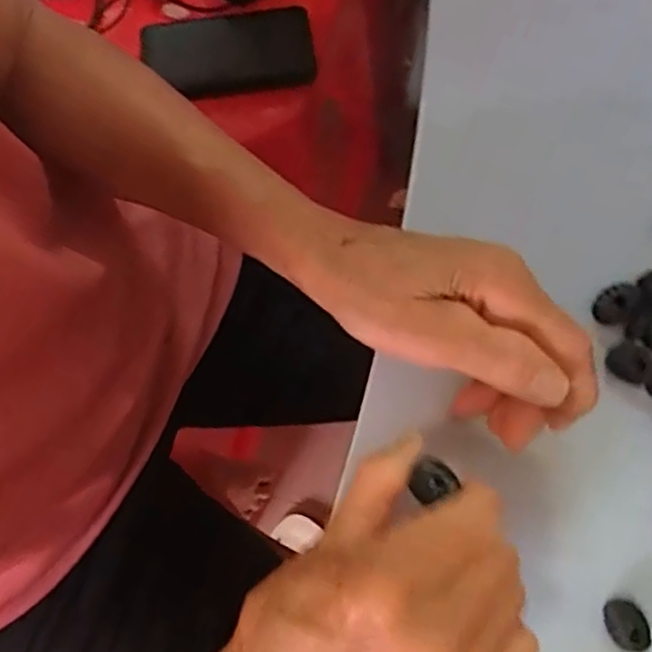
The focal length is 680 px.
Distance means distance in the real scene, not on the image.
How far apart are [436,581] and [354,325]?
0.107 meters

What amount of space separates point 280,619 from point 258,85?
0.536m

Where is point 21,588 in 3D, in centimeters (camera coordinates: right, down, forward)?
(-17.6, 15.2, 39.1)

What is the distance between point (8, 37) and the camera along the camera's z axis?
0.324 m

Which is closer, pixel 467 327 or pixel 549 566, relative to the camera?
pixel 467 327

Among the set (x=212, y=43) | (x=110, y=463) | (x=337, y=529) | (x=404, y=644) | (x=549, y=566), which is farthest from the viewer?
(x=212, y=43)

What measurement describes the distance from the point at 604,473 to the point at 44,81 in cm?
31.9

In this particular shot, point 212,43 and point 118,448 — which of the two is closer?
point 118,448

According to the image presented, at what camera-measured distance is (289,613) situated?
232 millimetres

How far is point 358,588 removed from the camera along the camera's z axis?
21.4 cm

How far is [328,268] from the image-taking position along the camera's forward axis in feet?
0.914

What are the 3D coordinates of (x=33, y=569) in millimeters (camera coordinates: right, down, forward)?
(-168, 140, 389)

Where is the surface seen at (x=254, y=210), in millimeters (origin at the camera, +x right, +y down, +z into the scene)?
(-32, -51, 303)

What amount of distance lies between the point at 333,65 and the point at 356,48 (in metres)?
0.050

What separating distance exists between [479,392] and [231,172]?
0.152 metres

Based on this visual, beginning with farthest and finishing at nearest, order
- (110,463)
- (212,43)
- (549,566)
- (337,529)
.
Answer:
1. (212,43)
2. (110,463)
3. (549,566)
4. (337,529)

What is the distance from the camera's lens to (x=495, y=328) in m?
0.261

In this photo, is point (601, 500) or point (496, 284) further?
point (601, 500)

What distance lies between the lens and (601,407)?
31.4cm

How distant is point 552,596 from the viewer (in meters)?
0.296

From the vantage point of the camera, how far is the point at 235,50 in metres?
0.637

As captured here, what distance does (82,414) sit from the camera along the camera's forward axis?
0.361m

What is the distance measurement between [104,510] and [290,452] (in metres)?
0.477
